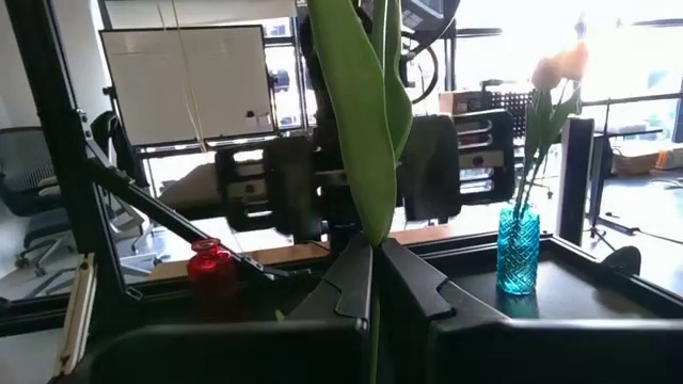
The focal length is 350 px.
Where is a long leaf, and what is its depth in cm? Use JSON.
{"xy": [349, 63], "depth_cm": 9.6}
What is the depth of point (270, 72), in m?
2.891
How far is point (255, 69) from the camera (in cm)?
278.8
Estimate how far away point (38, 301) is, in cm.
52.2
